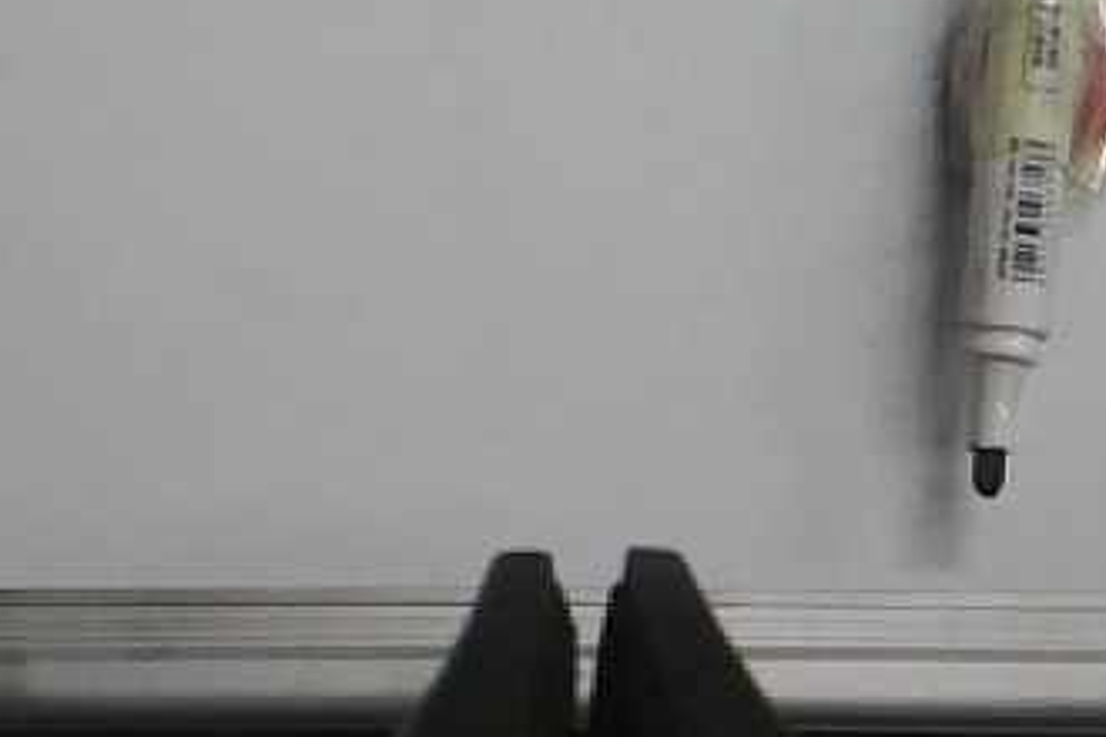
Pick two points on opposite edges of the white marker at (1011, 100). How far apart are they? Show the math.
Real size ≈ 1.7 cm
Edge pixels: (974, 98), (1078, 104)
Size in the image = sqrt((1078 - 974)^2 + (104 - 98)^2) = 104 px
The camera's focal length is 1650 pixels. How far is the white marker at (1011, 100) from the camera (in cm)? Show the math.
Distance from the camera = focal length * real size / size in the image = 1650 * 1.7 / 104 = 27.0 cm
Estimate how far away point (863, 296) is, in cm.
28.9
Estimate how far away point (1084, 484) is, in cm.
28.2
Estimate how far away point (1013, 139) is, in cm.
27.3
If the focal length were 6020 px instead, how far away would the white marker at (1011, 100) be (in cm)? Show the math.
Distance from the camera = focal length * real size / size in the image = 6020 * 1.7 / 104 = 98.4 cm
